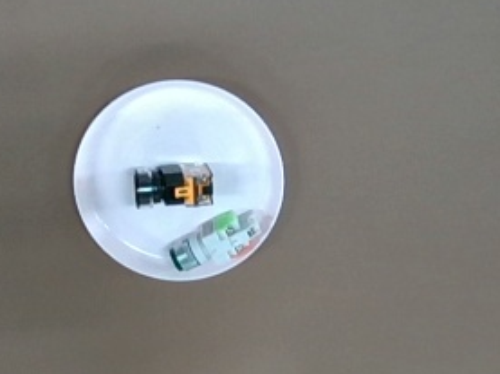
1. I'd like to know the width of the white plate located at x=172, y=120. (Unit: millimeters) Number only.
183
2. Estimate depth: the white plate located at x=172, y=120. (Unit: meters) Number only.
0.607
